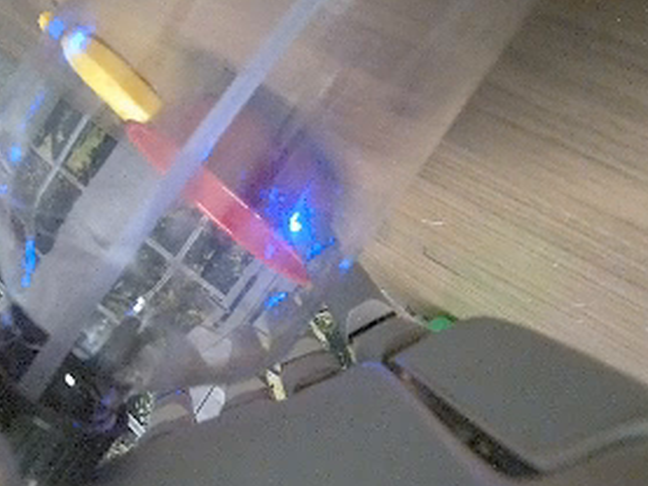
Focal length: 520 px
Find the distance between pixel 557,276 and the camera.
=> 9.5 in
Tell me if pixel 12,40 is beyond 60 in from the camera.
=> no
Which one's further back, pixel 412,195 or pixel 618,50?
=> pixel 412,195
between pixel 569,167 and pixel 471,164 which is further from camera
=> pixel 471,164
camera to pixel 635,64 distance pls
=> 5.3 in
